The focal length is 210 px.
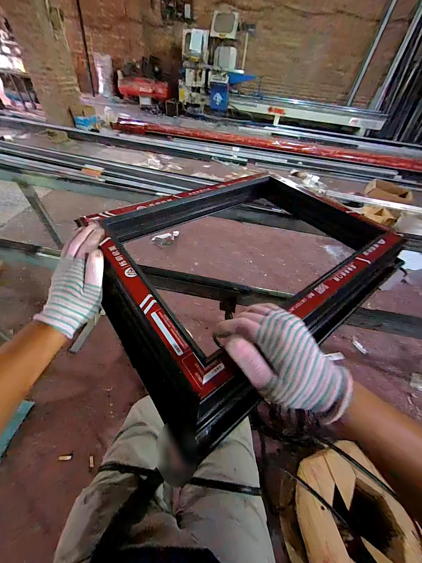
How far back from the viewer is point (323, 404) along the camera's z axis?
0.724 feet

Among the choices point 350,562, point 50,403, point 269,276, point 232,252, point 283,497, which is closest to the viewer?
point 350,562

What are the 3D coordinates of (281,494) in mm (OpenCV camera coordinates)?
(279, 844, 849)

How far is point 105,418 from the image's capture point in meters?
1.006

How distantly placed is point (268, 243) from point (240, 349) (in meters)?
1.934

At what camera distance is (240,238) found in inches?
85.29

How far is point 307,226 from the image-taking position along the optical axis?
0.684 metres

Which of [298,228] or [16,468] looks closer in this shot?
[298,228]

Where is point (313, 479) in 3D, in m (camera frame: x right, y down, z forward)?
(0.372, 0.716, 0.777)

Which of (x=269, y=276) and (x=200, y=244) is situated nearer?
(x=269, y=276)

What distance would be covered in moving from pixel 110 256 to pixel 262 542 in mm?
628

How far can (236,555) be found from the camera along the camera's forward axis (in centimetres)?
39.6

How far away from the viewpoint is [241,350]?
0.217 metres

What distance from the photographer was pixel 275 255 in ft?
6.609

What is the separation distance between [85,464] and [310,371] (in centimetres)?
115.0

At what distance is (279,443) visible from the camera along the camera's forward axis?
93.7 cm

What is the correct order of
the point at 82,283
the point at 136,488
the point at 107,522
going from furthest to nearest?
the point at 136,488 → the point at 107,522 → the point at 82,283

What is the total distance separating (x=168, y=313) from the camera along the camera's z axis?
11.48 inches

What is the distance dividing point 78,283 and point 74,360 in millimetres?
1035

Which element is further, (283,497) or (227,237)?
(227,237)

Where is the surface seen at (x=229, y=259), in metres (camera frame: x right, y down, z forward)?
(0.180, -0.213, 2.085)

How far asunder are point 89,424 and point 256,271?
1.499m

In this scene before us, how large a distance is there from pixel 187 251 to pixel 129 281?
1.714 meters
